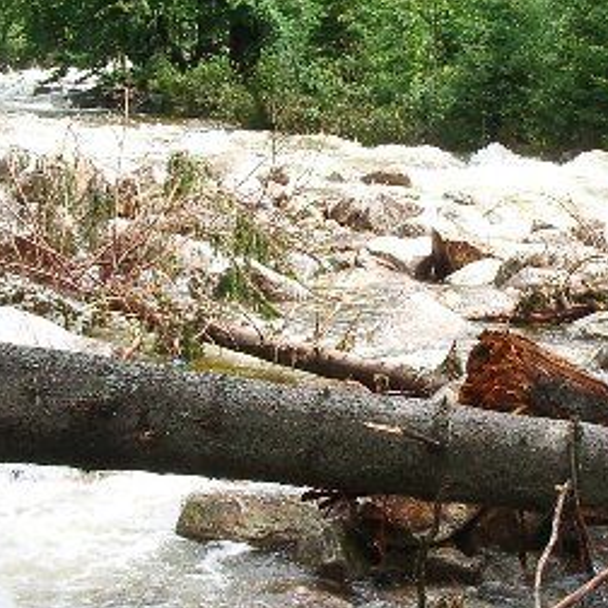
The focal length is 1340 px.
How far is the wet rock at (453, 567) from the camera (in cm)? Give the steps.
Edge pixels: (425, 566), (482, 567)
Actual span ≈ 25.0 cm
Span in pixels = sqrt((482 - 425)^2 + (567 - 566)^2) = 57 px
Distance from the camera = focal length * actual span / span in pixels = 1340 * 25.0 / 57 = 587.7 cm
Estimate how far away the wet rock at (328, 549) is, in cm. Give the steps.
Edge pixels: (289, 552), (363, 552)
Actual span ≈ 33.4 cm
Span in pixels = 363 - 289 = 74 px
Distance from the camera = focal length * actual span / span in pixels = 1340 * 33.4 / 74 = 604.8 cm
